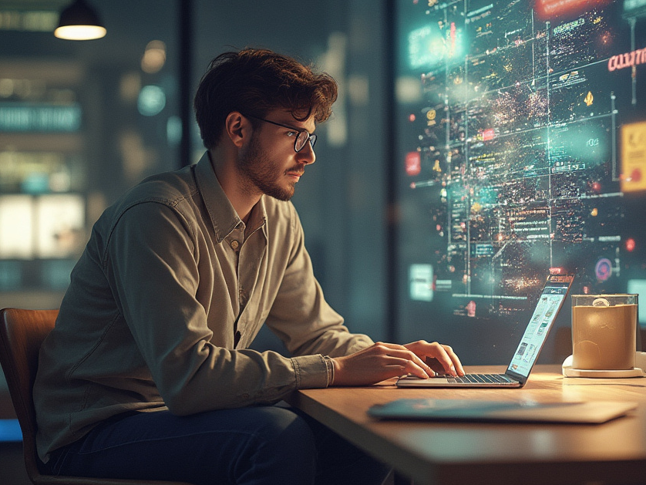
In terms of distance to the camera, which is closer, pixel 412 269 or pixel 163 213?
pixel 163 213

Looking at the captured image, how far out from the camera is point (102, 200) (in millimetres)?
4494

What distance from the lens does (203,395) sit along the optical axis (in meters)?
1.42

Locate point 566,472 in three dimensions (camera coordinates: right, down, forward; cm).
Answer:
(23, 22, 76)

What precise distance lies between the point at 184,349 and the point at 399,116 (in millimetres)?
2928

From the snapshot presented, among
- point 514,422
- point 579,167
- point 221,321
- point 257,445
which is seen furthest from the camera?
point 579,167

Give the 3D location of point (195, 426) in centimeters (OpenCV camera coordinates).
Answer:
(-23, 33, 144)

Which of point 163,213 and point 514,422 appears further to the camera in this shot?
point 163,213

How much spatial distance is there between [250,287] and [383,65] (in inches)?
108

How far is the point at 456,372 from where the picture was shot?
1634 millimetres

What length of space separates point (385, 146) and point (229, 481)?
10.0 feet

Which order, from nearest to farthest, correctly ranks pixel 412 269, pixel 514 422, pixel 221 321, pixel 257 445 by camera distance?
pixel 514 422 → pixel 257 445 → pixel 221 321 → pixel 412 269

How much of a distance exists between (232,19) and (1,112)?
4.54ft

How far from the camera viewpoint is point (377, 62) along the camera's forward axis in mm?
4368

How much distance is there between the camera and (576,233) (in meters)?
2.14

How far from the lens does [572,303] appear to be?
70.2 inches

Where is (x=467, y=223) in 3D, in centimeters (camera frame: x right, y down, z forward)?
(47, -6, 256)

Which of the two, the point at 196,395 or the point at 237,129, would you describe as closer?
the point at 196,395

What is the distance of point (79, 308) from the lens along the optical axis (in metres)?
1.66

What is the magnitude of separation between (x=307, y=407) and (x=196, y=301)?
1.03 ft

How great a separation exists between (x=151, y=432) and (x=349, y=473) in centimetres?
49

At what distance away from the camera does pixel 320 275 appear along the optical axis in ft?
14.7

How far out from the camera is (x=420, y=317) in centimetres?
369
